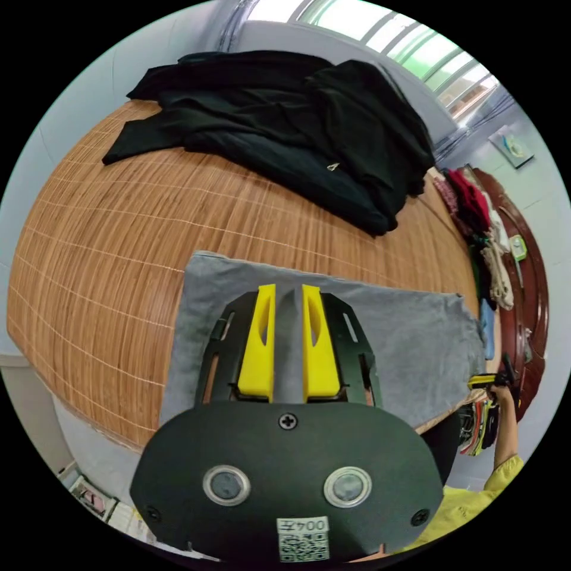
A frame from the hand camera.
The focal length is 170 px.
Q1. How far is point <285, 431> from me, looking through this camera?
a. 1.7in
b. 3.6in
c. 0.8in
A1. a

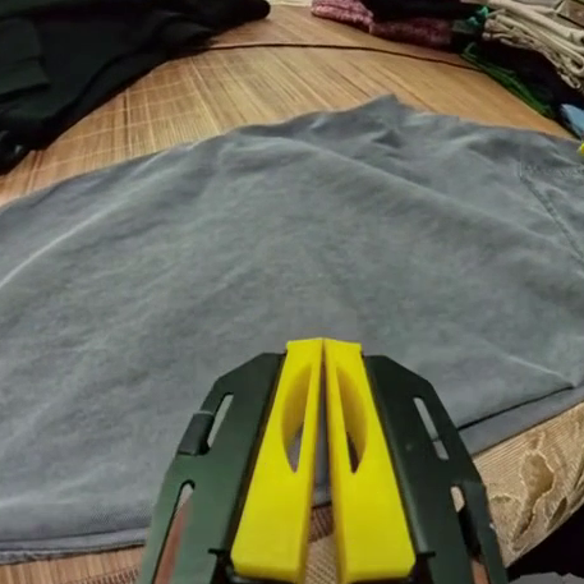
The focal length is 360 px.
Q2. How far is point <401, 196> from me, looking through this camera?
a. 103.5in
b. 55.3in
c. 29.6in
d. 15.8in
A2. d

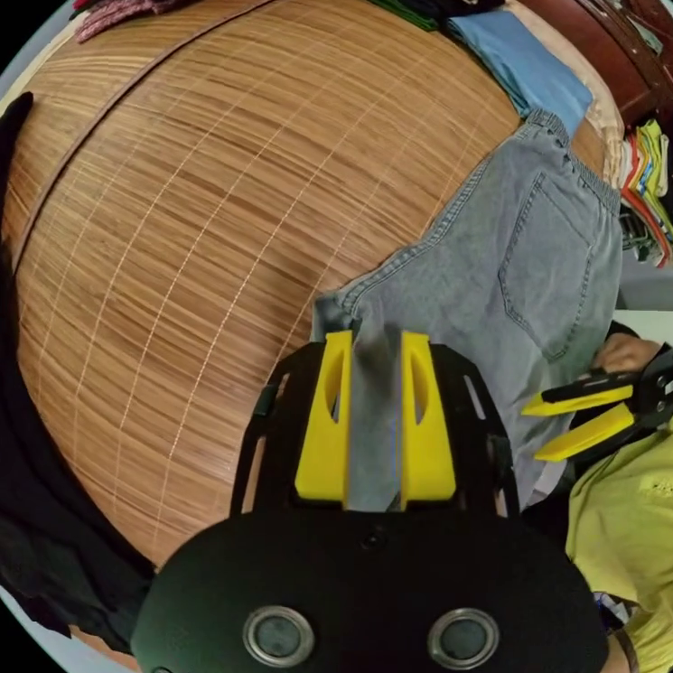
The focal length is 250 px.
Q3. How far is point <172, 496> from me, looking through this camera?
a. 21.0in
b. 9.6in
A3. b

